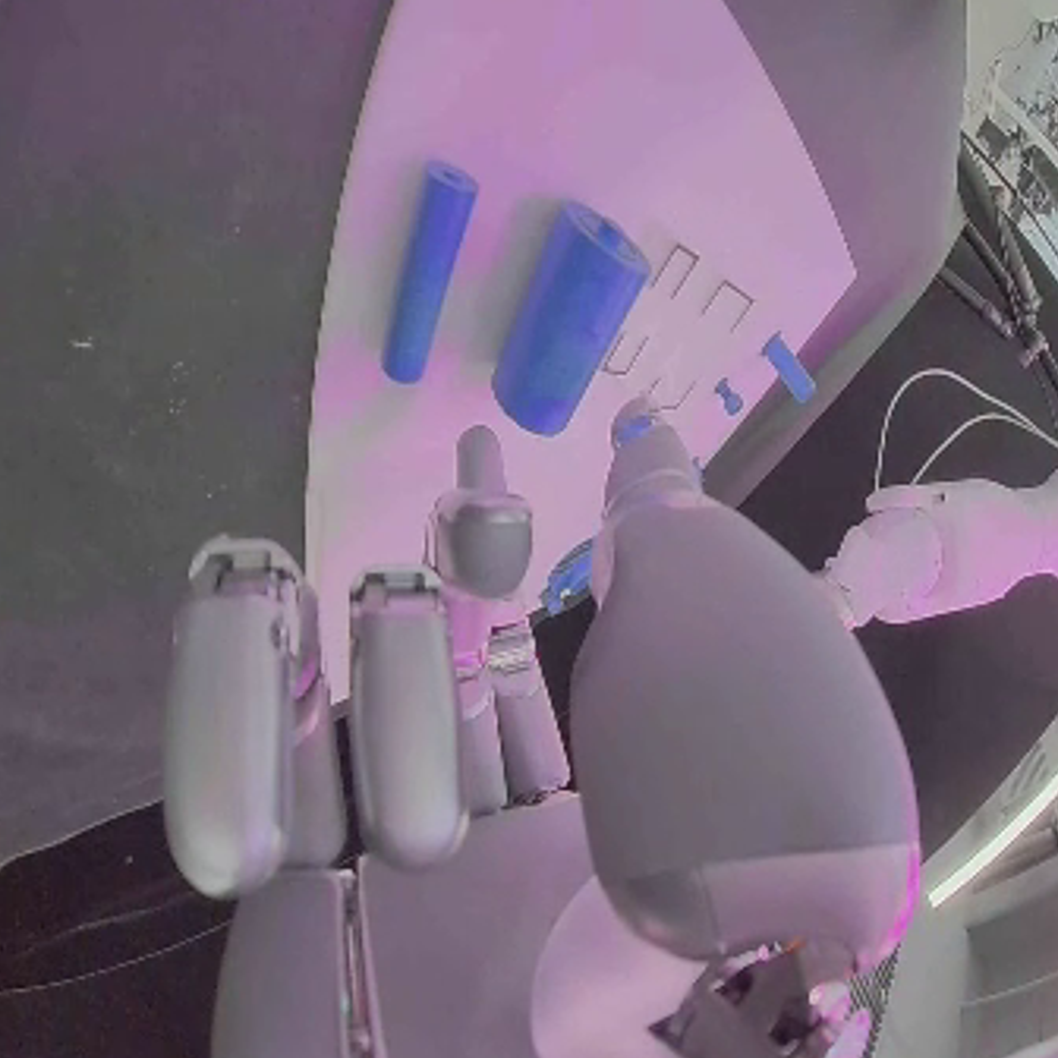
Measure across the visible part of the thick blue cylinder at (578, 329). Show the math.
Real size ≈ 3.1 cm
Edge pixels: (522, 301), (612, 346)
Size in pixels = √((612 − 522)² + (346 − 301)²) = 101 px
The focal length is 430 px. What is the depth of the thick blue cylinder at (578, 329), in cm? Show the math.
Depth = focal length × real size / size in pixels = 430 × 3.1 / 101 = 13.2 cm
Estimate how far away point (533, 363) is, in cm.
13.4
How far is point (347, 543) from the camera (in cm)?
17.8
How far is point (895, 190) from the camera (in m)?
0.23
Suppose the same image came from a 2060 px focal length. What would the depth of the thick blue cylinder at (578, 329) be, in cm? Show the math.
Depth = focal length × real size / size in pixels = 2060 × 3.1 / 101 = 63.2 cm
